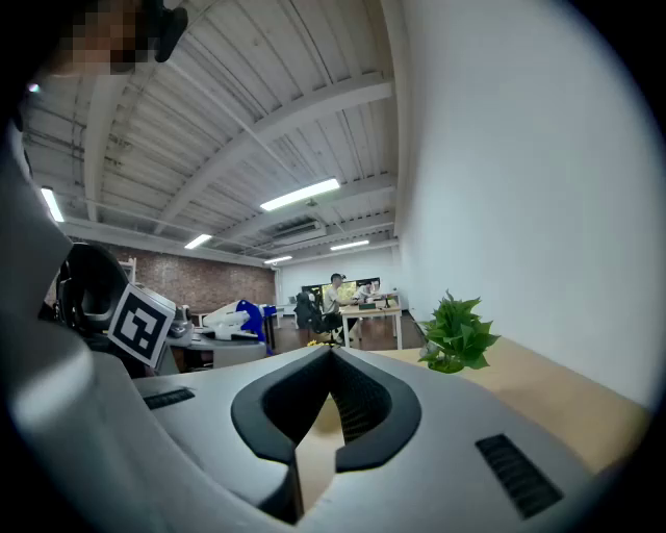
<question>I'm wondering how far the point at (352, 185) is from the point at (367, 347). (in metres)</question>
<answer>2.84</answer>
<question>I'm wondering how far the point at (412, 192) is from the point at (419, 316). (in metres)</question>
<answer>2.21</answer>
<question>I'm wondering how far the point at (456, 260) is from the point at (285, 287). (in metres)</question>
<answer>4.36</answer>
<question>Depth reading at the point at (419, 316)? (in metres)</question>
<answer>2.70</answer>
